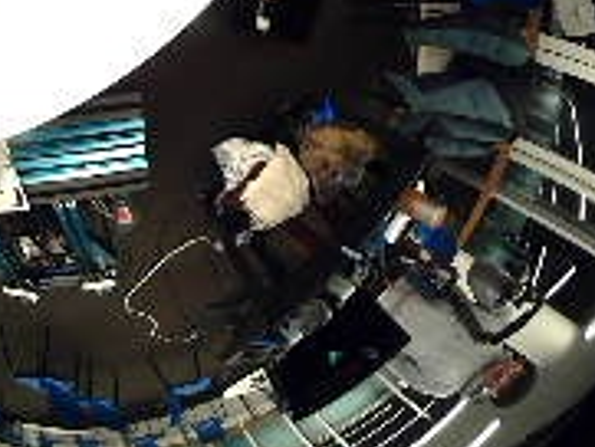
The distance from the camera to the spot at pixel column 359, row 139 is 105 centimeters.
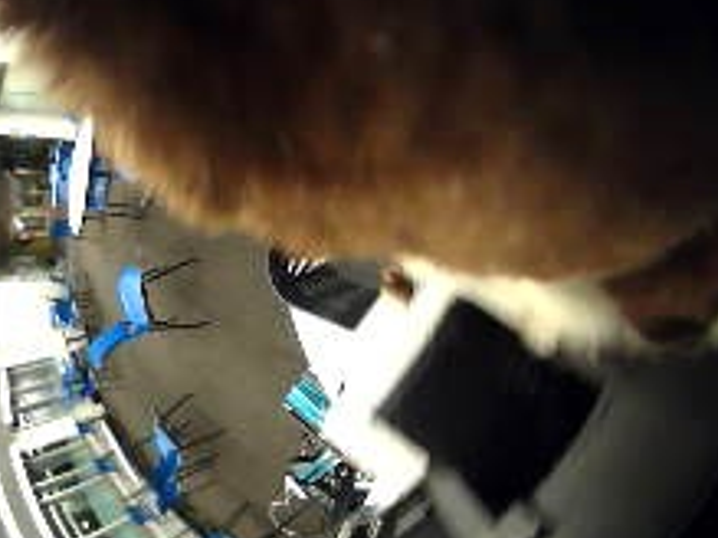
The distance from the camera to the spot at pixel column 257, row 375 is 160 centimeters.
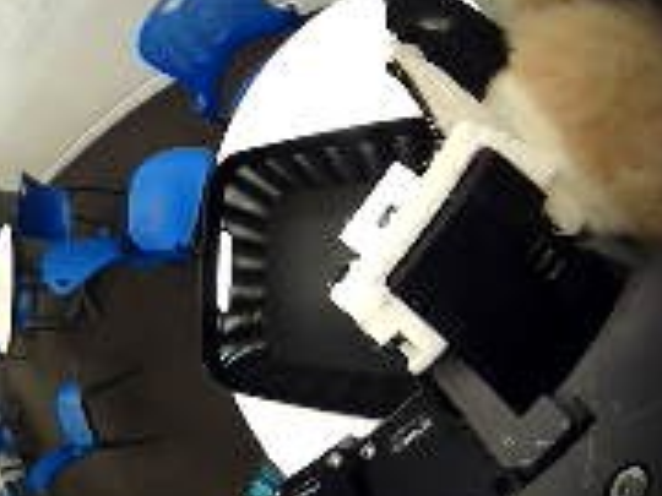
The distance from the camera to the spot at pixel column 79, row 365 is 177 centimeters.
